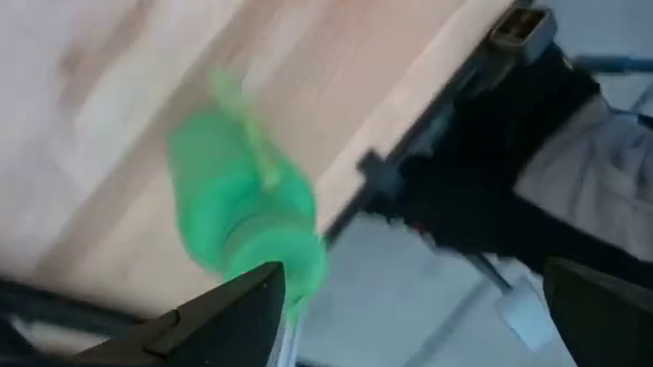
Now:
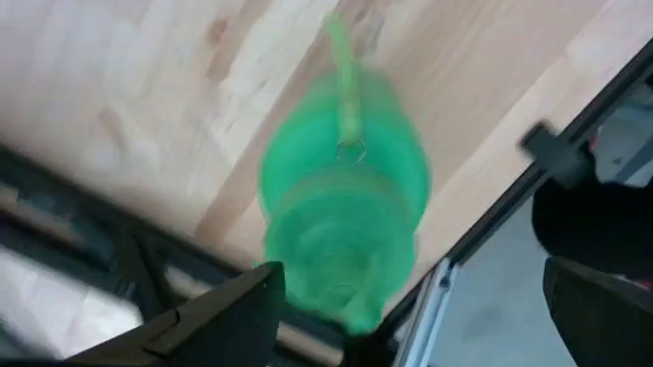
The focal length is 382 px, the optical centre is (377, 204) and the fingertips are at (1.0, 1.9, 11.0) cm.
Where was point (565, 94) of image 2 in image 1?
[386, 128]
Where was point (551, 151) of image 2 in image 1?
[379, 171]
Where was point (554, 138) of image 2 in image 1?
[382, 162]
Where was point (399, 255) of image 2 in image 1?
[318, 265]
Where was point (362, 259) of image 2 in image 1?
[299, 269]
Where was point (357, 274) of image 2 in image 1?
[297, 279]
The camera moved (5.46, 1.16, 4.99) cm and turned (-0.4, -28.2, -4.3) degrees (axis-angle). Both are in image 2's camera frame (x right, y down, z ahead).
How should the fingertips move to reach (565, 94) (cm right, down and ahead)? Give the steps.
In image 1: (386, 128)
Lens distortion: small
Without the rotation = (386, 128) rotated by (0.4, 28.2, 4.3) degrees = (601, 122)
Parallax in x = 601 − 565 = 36 px
Pixels from centre = 601 − 377 = 224 px
Depth = (focal length × move right − pixels from centre × move ahead) / parallax = (382 × 5.46 − 224 × 4.99) / 36 = (2085.72 − 1117.76) / 36 = 967.96 / 36 = 26.9 cm
Right of the camera ≈ 13.4 cm
Down from the camera ≈ -7.8 cm
Offset = (right, down, depth) − fingertips = (13.4, -7.8, 26.9) − (1.0, 1.9, 11.0) = (12.4, -9.7, 15.9) cm
Between the fingers? no
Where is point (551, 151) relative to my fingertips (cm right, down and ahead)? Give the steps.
In image 1: (379, 171)
Lens distortion: small
Without the rotation = (379, 171) rotated by (0.4, 28.2, 4.3) degrees = (587, 172)
Parallax in x = 587 − 551 = 36 px
Pixels from centre = 587 − 377 = 210 px
Depth = (focal length × move right − pixels from centre × move ahead) / parallax = (382 × 5.46 − 210 × 4.99) / 36 = (2085.72 − 1047.9) / 36 = 1037.82 / 36 = 28.8 cm
Right of the camera ≈ 13.3 cm
Down from the camera ≈ -4.1 cm
Offset = (right, down, depth) − fingertips = (13.3, -4.1, 28.8) − (1.0, 1.9, 11.0) = (12.3, -6.0, 17.8) cm
Between the fingers? no
